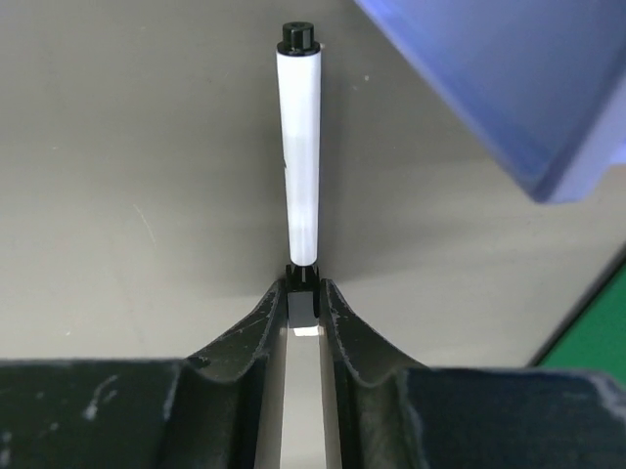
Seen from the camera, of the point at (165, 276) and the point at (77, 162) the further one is the point at (165, 276).
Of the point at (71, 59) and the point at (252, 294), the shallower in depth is the point at (71, 59).
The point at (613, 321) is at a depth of 18.3 cm.
